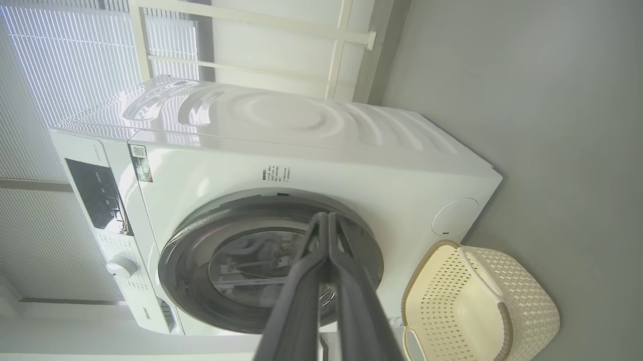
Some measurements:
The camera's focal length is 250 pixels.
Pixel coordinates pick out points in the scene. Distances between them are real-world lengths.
The direct distance between the point at (42, 165) and the point at (435, 250) works out to 2127 mm.
Of the point at (247, 148) and the point at (435, 250), the more distant from the viewpoint is the point at (435, 250).
Looking at the point at (42, 165) and the point at (532, 75), the camera sits closer to the point at (532, 75).
The vector from the point at (193, 174) to the point at (514, 27) has a length of 723 mm.
The point at (193, 174) sits 412 mm from the camera.
For the point at (84, 70) versus the point at (514, 27), the deeper object is the point at (84, 70).
